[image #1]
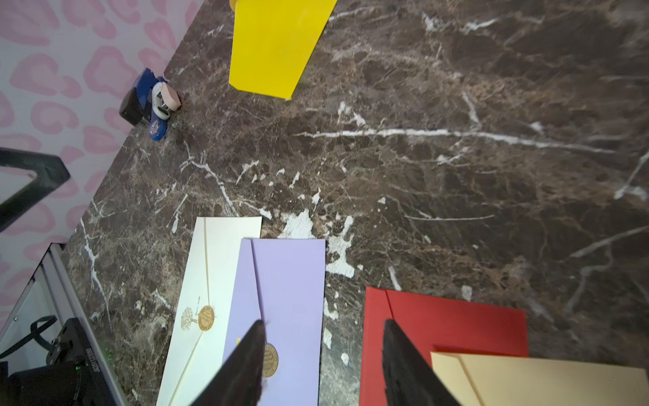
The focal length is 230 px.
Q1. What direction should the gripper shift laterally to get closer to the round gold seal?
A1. Left

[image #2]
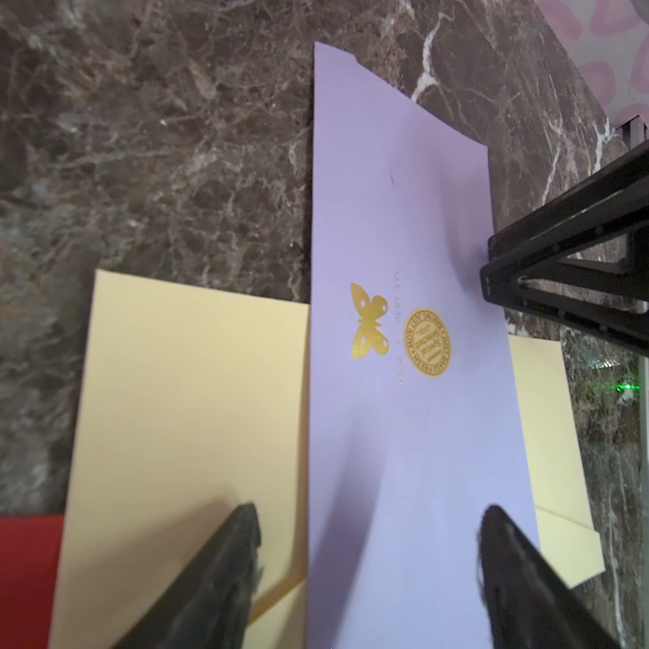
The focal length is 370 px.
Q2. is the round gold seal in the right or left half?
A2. Right

